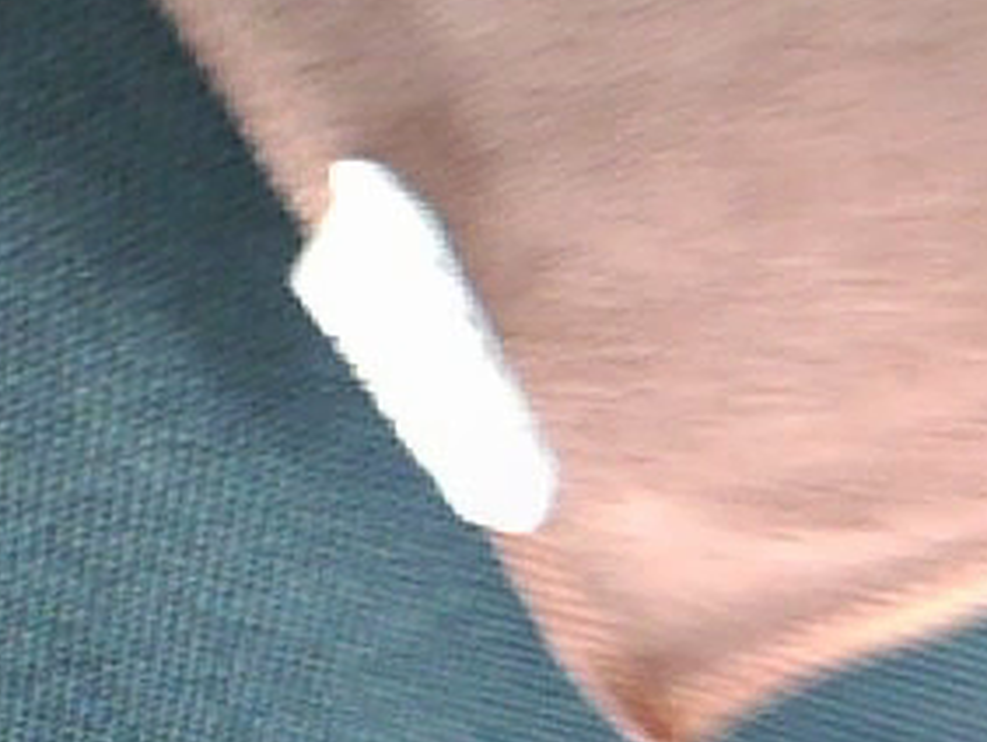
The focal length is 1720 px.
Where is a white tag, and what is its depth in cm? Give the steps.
Pixel: (379, 278)
Opposite edges: (329, 207), (550, 509)
Apparent size = sqrt((550 - 329)^2 + (509 - 207)^2) = 374 px
True size: about 4.2 cm
Depth = focal length * true size / apparent size = 1720 * 4.2 / 374 = 19.3 cm
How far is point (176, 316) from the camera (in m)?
0.19
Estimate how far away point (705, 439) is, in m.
0.19
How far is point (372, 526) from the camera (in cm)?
20.2
